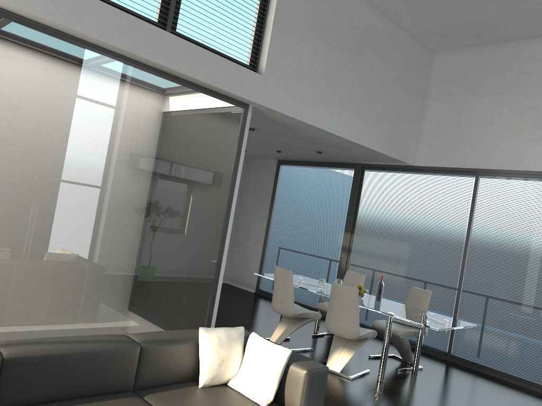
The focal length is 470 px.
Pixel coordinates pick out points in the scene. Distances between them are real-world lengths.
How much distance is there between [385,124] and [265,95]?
232 cm

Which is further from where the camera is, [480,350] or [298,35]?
[480,350]

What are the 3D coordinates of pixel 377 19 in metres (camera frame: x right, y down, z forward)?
(1.41, -2.45, 6.26)

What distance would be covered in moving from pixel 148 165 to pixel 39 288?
1382 mm

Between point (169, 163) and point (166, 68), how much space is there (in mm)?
865

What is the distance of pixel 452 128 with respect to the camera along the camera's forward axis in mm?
6914

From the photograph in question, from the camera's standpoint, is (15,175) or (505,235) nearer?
(15,175)

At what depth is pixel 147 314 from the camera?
4455 mm

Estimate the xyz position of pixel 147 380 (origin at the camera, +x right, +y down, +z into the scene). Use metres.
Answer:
(-0.75, 1.09, 2.87)

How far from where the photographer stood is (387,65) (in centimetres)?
652

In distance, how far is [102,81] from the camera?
12.9 ft

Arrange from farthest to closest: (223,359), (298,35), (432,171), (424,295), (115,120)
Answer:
(432,171) → (424,295) → (298,35) → (115,120) → (223,359)

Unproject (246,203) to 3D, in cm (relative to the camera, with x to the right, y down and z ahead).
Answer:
(-52, 2, 991)

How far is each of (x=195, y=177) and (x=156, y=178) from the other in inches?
16.8

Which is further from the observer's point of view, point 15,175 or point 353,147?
point 353,147

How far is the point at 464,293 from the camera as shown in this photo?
6.45 m

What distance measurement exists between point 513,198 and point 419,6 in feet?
9.09

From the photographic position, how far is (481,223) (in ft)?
21.1

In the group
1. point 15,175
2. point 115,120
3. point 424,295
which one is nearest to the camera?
point 15,175

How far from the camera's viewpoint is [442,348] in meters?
6.56

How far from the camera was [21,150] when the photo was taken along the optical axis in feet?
11.7

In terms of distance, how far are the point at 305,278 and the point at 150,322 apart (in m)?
2.89

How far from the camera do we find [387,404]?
437 centimetres
